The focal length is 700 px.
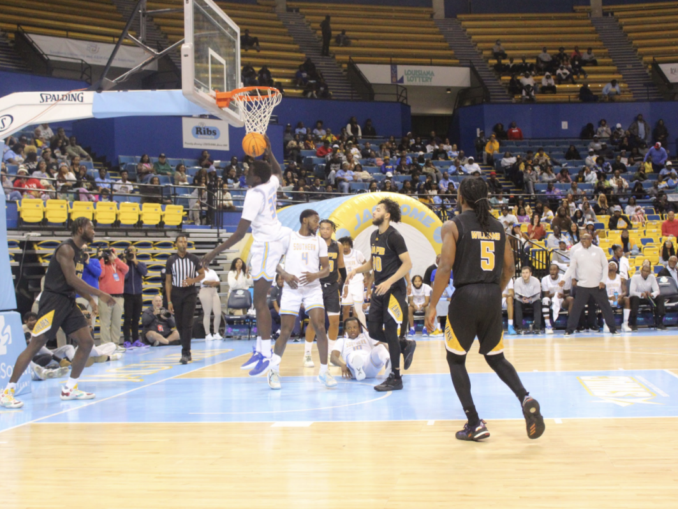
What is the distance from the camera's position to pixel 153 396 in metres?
7.39

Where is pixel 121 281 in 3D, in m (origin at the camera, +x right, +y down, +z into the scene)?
(-4.04, 0.51, 12.95)

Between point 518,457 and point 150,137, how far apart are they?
19478 mm

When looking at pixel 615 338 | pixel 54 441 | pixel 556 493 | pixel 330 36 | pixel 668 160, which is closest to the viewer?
pixel 556 493

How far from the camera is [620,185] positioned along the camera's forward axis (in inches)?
890

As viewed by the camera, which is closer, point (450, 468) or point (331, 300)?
point (450, 468)

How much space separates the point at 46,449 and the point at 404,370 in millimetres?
4700

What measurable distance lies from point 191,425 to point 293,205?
12696 millimetres

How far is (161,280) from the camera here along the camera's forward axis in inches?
608

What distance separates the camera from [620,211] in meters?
19.6

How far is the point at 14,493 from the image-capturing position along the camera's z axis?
12.9 feet

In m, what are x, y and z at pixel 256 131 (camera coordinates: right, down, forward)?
(-1.15, -1.70, 9.62)

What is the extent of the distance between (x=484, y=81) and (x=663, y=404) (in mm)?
24949

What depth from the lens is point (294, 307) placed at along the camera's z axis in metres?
7.85

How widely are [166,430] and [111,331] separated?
7.66 metres

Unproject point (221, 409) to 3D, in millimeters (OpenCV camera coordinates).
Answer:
(-1093, 1443, 6483)

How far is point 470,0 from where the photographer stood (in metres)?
33.3

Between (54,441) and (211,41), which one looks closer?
(54,441)

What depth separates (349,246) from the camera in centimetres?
1047

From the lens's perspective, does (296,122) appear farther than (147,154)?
Yes

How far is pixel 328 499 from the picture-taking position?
146 inches

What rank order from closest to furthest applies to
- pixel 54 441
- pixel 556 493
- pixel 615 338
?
pixel 556 493
pixel 54 441
pixel 615 338

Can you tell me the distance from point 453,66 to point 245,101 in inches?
855
